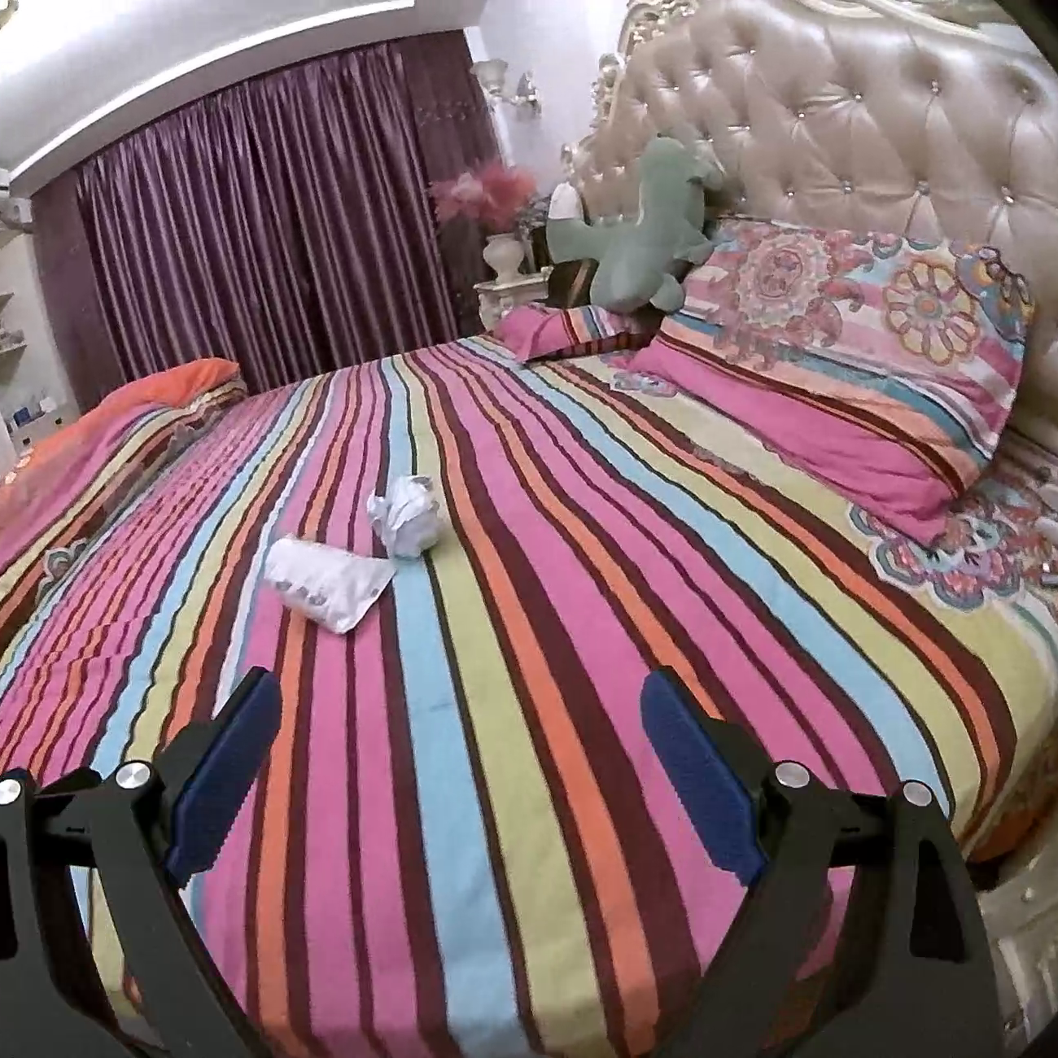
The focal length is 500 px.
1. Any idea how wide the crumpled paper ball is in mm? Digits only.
61
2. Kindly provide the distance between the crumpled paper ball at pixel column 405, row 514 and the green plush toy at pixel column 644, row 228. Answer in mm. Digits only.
782
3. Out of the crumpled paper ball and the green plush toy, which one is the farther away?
green plush toy
